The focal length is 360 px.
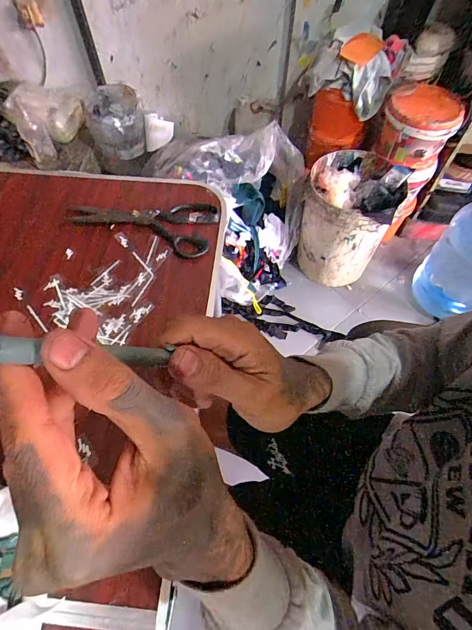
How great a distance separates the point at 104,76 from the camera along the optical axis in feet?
4.293

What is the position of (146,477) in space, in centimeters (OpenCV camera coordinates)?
(-3.7, 6.6, 14.6)

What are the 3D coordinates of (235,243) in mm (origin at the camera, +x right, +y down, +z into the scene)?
(-1, -231, 1159)

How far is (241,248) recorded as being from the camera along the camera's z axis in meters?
1.172

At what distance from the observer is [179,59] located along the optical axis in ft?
4.093

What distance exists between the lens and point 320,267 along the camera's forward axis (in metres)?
1.199

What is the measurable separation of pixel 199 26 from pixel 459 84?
0.792 metres

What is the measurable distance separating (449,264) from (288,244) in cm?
49.3

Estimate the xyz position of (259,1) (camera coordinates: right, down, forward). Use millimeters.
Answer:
(72, -943, 1077)

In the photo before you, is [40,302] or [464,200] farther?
[464,200]

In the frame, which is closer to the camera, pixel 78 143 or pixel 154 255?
pixel 154 255

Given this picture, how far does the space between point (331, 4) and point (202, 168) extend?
2.394ft

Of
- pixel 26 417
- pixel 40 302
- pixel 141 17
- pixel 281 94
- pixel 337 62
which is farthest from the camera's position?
pixel 281 94

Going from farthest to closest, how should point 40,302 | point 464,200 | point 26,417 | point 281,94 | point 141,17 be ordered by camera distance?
point 281,94 → point 464,200 → point 141,17 → point 40,302 → point 26,417

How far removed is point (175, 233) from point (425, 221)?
108.0 centimetres

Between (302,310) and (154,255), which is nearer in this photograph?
(154,255)

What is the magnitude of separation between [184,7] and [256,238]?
0.706m

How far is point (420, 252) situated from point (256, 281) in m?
0.630

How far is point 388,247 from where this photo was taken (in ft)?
4.386

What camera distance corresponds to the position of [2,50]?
1.279 meters

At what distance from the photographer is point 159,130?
1376 millimetres

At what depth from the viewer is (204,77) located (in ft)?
4.358

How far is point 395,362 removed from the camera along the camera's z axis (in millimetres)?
352
